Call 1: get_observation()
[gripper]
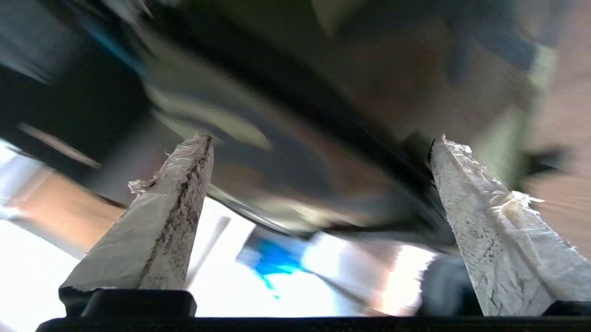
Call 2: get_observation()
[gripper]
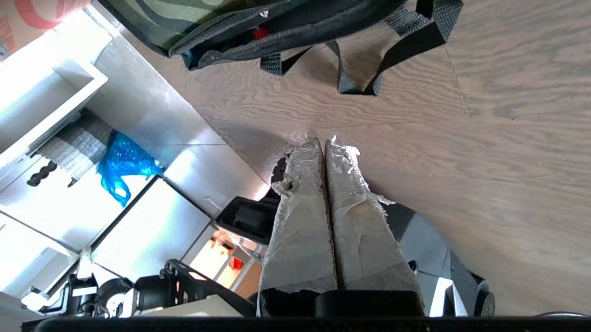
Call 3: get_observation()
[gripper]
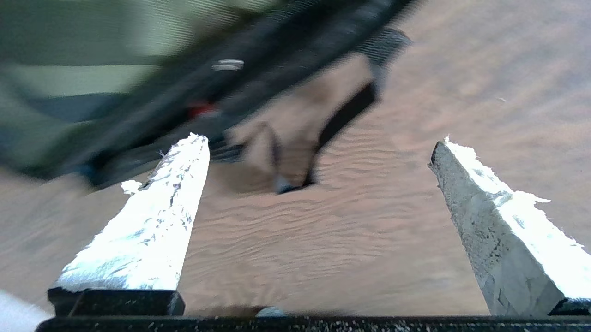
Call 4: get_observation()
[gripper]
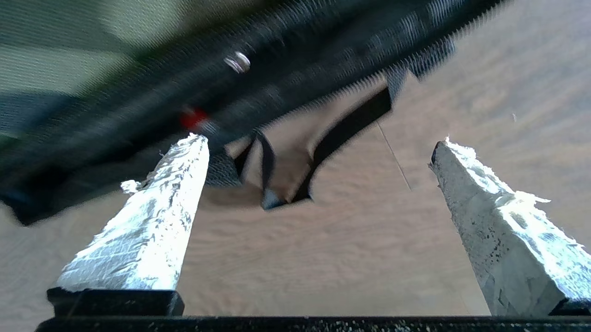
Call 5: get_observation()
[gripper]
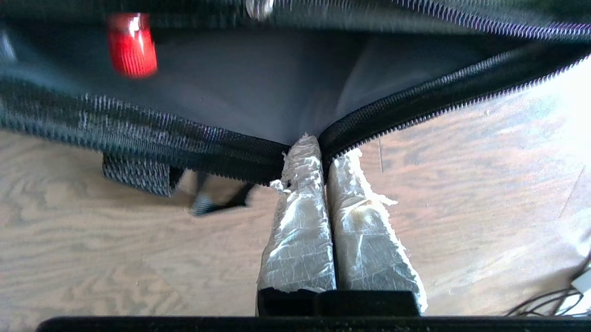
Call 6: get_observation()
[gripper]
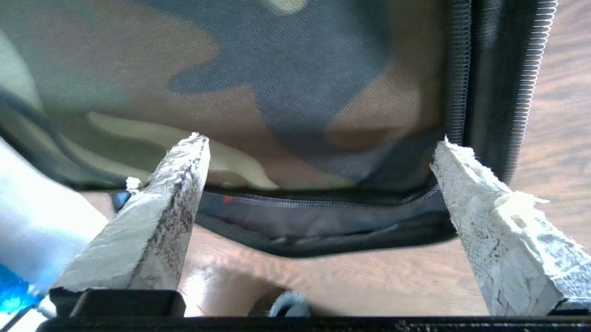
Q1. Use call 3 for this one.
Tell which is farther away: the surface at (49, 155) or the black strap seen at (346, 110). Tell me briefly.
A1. The black strap seen at (346, 110) is more distant.

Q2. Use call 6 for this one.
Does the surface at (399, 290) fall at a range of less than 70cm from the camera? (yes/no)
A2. yes

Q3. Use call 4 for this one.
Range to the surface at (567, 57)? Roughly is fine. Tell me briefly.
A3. The surface at (567, 57) sits about 29cm away.

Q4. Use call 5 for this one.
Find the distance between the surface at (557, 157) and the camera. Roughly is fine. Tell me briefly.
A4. 44cm.

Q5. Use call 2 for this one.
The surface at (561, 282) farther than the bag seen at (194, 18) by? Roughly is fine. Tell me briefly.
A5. Something like 33cm.

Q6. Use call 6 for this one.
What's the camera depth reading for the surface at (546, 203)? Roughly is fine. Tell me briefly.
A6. I'd say 30cm.

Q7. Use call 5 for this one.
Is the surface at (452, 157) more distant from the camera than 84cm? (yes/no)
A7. no

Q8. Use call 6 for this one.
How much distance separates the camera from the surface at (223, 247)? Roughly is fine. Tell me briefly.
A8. Close to 56cm.

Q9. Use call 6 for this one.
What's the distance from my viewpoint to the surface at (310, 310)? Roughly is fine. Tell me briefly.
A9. The camera is 61cm from the surface at (310, 310).

